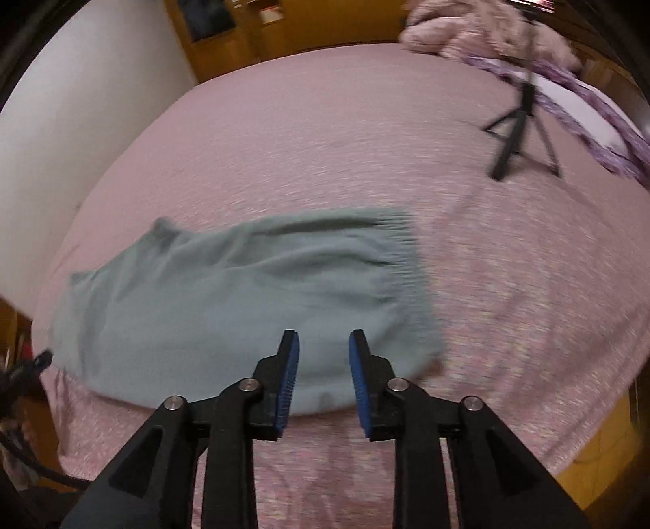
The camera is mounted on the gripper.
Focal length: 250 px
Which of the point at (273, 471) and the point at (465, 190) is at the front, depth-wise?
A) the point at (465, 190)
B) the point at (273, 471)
B)
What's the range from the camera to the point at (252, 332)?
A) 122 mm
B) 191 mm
B)
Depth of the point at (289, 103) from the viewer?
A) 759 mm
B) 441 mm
B)
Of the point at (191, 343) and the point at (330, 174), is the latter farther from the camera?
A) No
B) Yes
B)
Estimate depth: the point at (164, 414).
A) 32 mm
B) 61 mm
B)
